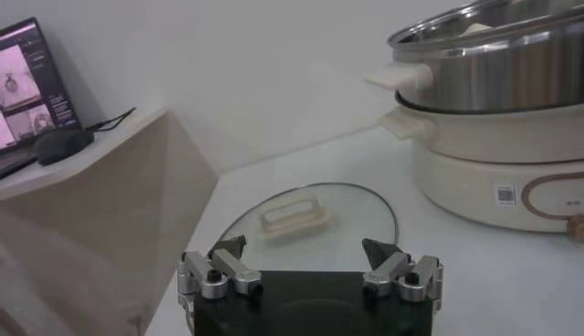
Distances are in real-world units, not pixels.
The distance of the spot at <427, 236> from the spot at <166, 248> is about 77.2 centimetres.
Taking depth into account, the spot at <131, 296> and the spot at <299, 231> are 83.1 centimetres apart.
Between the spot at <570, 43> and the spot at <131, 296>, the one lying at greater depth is the spot at <131, 296>.
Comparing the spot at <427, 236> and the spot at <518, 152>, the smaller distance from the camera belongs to the spot at <518, 152>.
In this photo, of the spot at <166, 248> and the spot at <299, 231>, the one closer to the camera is the spot at <299, 231>.
